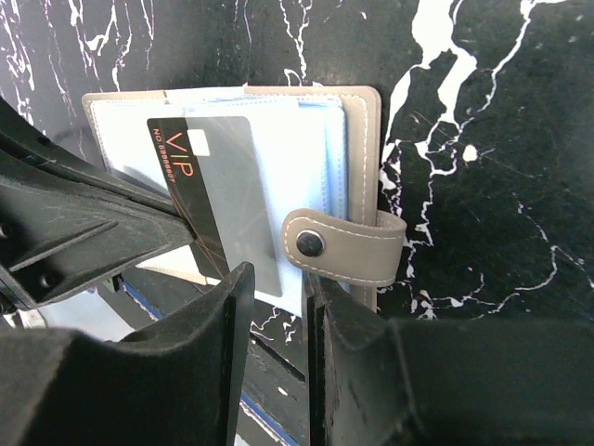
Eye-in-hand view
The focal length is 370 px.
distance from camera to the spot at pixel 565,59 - 8.3 centimetres
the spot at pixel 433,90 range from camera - 10.3 centimetres
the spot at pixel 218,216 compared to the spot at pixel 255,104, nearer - the spot at pixel 255,104
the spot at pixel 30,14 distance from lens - 24.1 centimetres
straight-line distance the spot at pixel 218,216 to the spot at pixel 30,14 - 21.1 centimetres
